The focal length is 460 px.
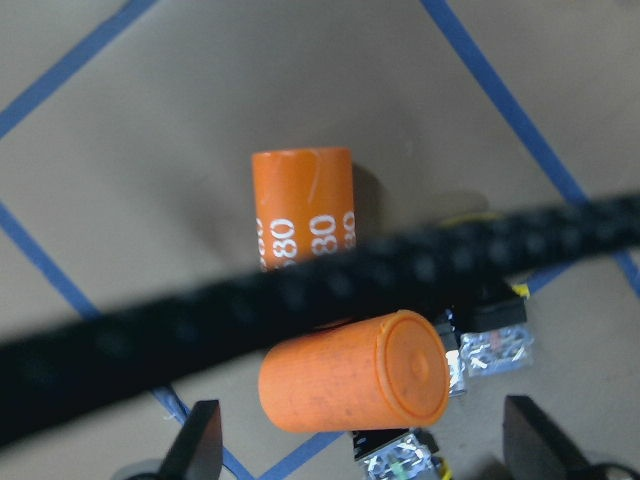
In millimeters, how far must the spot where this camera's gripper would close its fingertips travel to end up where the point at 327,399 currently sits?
37

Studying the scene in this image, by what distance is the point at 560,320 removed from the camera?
0.257 meters

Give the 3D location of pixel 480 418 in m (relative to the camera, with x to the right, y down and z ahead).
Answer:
(0.091, 0.101, 0.266)

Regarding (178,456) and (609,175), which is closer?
(178,456)

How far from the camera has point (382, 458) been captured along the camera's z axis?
0.776ft

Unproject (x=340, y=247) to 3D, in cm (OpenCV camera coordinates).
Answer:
(0.8, 0.3, 21.3)

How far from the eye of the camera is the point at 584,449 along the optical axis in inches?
10.52

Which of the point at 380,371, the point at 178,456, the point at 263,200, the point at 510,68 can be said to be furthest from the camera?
the point at 510,68

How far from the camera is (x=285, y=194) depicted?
8.06 inches

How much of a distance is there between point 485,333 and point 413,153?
98mm

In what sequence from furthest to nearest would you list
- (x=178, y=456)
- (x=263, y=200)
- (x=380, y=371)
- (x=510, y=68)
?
(x=510, y=68), (x=263, y=200), (x=380, y=371), (x=178, y=456)

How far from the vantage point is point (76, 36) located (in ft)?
0.753

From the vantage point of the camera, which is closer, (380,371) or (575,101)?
(380,371)

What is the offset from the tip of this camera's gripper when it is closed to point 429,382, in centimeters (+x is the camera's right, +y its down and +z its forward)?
(3.1, 0.0, 3.0)

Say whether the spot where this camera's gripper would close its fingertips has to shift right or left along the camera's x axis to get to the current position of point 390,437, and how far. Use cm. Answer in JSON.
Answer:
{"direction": "right", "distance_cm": 2.3}

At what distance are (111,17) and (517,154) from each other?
0.708ft

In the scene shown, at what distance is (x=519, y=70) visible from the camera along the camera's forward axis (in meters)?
0.234

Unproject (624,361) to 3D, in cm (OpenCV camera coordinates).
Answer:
(16.9, 6.7, 25.9)

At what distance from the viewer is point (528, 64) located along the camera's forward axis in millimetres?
233

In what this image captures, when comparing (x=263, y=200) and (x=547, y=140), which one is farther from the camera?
(x=547, y=140)

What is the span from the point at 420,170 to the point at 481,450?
0.166 metres

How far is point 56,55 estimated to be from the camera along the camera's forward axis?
0.757ft

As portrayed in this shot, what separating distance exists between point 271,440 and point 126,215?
15.0 cm

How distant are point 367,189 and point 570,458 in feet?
0.526

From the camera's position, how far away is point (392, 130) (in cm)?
23.9

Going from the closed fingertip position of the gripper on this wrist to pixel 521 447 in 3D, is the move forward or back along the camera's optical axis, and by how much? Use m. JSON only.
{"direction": "back", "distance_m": 0.029}
